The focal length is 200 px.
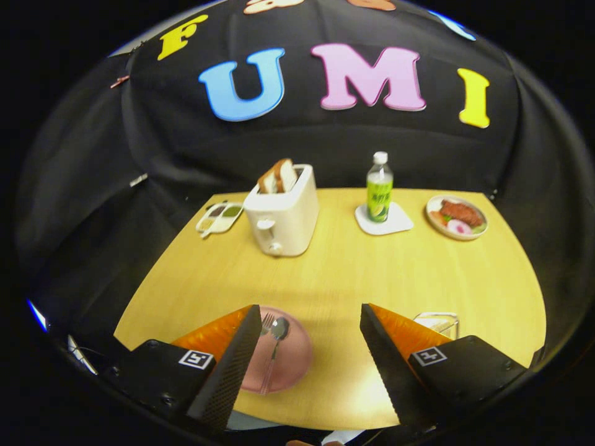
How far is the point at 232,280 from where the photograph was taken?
1.480 ft

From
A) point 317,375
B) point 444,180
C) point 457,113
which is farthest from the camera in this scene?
point 444,180

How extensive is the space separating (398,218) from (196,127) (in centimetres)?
86.8

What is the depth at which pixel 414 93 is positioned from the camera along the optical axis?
0.462 meters

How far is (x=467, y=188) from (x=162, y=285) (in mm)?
1204

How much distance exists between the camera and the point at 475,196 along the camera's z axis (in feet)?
1.849

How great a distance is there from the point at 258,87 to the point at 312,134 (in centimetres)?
29.3

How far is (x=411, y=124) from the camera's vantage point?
1.808 feet

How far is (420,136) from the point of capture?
1.871 feet

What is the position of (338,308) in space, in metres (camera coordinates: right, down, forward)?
(0.074, 0.184, 0.346)

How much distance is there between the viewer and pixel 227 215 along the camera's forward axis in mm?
701

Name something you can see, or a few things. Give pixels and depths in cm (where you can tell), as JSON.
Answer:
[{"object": "spoon", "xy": [277, 334], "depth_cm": 31.1}, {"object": "wire cutlery holder", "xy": [440, 327]}, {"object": "pink plate", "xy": [289, 359], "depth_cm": 26.5}, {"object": "wooden table", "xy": [344, 272], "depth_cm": 41.7}]

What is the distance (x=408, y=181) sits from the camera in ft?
2.319

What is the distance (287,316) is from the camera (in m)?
0.335

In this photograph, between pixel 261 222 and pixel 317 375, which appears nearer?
pixel 317 375

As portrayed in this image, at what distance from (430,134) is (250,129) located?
66.6 cm

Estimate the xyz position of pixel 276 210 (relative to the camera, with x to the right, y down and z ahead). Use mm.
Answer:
(-42, -29, 407)

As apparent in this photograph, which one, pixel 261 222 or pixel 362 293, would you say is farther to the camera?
pixel 261 222
